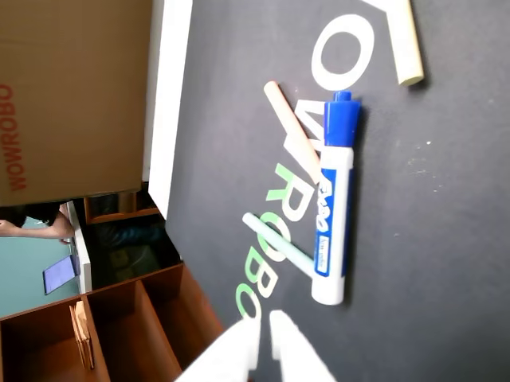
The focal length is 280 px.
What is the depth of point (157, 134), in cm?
38.9
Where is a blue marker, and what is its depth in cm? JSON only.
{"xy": [343, 111], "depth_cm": 14.2}
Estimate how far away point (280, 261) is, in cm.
21.8
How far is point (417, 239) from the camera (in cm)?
13.7
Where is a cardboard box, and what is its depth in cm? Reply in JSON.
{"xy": [73, 55], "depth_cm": 38.2}
